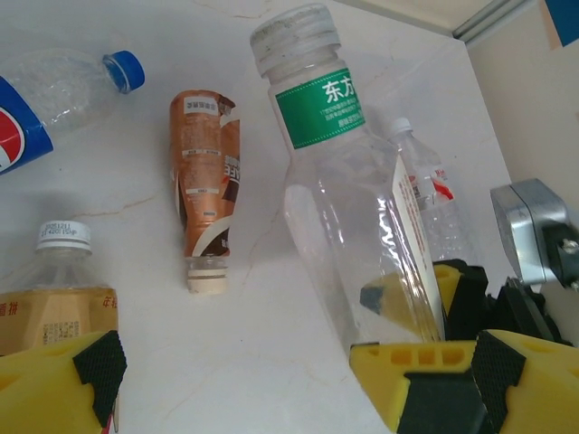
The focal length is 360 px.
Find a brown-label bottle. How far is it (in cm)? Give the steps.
Position in the image: (206, 190)
Opposite edges: (204, 90), (204, 293)
Span in the image = 293 - 90 = 203 px
Real span ≈ 16.2 cm
Distance = focal length × real span / span in the image = 360 × 16.2 / 203 = 28.7 cm
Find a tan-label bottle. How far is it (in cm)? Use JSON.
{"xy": [55, 307], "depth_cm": 19.8}
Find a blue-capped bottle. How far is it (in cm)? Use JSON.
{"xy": [72, 80], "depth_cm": 25.6}
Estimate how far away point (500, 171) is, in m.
0.64
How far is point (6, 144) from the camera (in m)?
0.22
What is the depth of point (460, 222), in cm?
42.4
